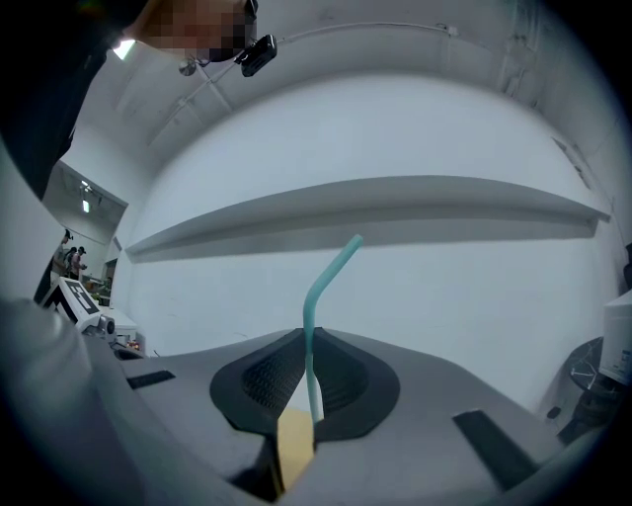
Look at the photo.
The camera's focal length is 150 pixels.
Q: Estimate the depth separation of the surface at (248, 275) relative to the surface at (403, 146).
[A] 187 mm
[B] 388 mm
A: [A]
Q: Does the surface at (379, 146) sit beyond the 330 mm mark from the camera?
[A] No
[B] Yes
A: [B]
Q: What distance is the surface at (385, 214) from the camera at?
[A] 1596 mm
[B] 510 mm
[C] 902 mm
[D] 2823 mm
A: [B]
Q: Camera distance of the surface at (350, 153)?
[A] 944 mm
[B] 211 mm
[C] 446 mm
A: [C]
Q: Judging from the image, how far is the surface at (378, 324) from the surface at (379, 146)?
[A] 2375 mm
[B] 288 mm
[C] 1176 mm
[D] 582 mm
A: [D]
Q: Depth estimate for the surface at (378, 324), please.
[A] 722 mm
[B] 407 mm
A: [B]
